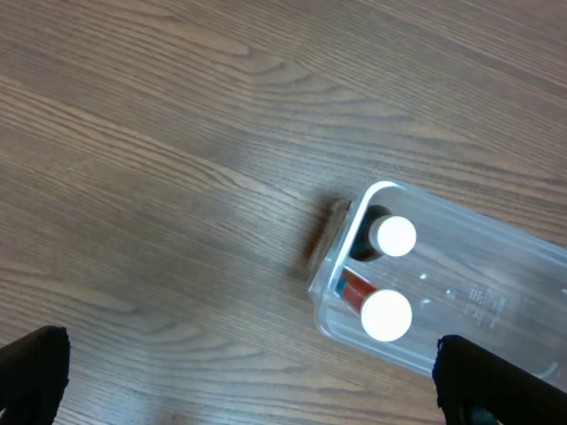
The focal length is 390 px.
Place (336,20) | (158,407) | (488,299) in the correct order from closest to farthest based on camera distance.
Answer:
(158,407) < (336,20) < (488,299)

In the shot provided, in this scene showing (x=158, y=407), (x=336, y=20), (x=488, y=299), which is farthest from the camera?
(x=488, y=299)

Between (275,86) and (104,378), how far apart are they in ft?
1.097

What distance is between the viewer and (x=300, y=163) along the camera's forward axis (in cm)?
39.0

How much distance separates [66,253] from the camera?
0.353m

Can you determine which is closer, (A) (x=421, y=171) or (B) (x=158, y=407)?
(B) (x=158, y=407)

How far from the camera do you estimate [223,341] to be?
0.378 metres

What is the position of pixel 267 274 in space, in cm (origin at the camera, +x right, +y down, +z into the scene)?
(-1.7, 6.2, 38.4)

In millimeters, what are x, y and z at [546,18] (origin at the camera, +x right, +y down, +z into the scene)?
(281, -209, 434)

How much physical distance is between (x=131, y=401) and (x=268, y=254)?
0.198 metres

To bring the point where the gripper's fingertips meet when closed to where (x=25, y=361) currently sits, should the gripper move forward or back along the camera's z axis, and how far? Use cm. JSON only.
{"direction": "back", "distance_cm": 2.1}

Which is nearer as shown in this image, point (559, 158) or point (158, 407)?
point (158, 407)

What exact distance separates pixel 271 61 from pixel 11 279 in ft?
1.086

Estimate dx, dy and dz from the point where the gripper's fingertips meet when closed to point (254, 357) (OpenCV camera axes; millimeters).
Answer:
(-20, 111, 288)

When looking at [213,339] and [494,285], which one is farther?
[494,285]

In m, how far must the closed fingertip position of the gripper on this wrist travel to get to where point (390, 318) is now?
0.186

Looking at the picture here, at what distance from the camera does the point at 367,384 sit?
1.318 ft

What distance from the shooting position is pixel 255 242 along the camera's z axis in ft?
1.255

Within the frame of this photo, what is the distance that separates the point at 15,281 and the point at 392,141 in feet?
1.308

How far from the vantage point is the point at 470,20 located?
420mm

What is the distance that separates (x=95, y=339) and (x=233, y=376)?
140mm

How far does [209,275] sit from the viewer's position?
1.231 feet

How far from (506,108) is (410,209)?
0.152m

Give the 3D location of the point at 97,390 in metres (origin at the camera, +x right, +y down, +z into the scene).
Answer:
(-0.182, 0.174, 0.358)

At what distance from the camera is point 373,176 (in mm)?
402

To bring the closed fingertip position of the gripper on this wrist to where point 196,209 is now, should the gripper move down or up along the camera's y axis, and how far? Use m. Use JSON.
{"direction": "up", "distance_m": 0.037}

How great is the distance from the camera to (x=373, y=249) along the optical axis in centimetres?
31.3
